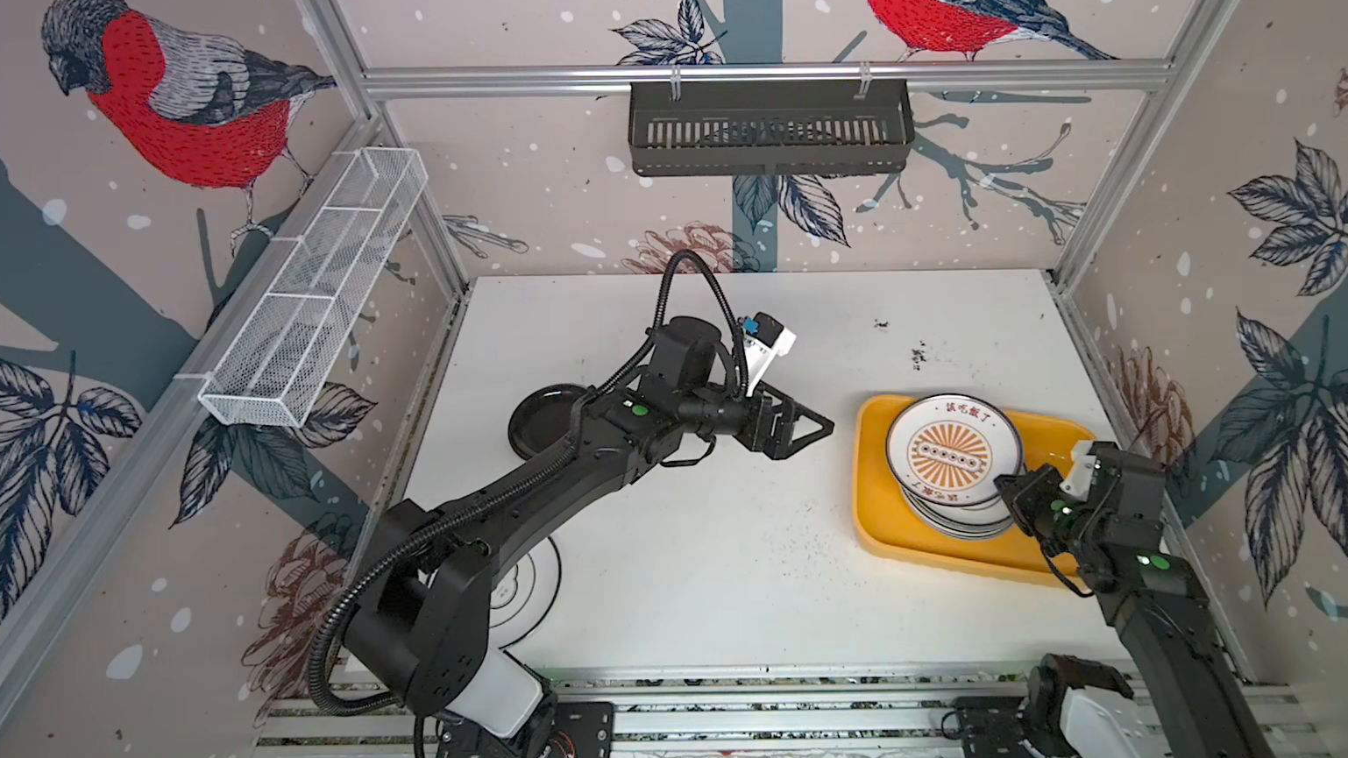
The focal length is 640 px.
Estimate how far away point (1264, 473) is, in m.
0.80
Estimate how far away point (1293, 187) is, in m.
0.74
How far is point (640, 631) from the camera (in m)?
0.83
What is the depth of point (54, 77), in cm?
54.6
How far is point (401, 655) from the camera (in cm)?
43.6
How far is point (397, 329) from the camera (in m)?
1.16
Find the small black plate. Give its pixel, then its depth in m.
(530, 414), 1.020 m
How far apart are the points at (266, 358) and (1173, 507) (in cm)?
125.6
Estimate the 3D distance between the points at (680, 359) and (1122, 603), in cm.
45.7
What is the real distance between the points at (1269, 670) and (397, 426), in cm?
130.0
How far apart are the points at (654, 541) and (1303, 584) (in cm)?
79.3
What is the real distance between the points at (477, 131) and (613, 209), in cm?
25.2
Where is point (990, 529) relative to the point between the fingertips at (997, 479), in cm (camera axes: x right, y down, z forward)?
-0.2, 7.1, 1.7
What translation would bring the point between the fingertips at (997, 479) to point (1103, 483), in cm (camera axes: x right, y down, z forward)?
2.6, -4.1, -19.4
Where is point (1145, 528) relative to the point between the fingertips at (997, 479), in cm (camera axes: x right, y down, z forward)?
5.0, -0.3, -22.0
